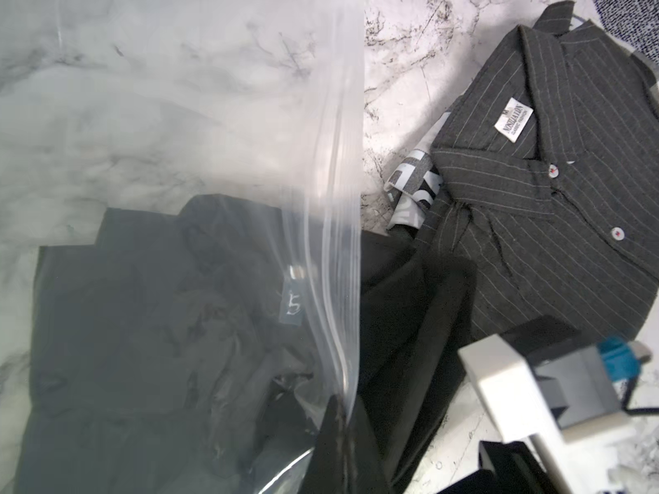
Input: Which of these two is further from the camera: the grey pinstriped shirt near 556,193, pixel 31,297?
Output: The grey pinstriped shirt near 556,193.
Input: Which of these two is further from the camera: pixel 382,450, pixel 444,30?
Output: Pixel 444,30.
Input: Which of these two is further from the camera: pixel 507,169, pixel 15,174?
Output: Pixel 507,169.
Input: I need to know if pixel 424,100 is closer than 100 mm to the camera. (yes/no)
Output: No.
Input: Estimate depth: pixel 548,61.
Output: About 235 mm.
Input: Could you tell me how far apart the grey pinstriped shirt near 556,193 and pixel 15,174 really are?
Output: About 388 mm.
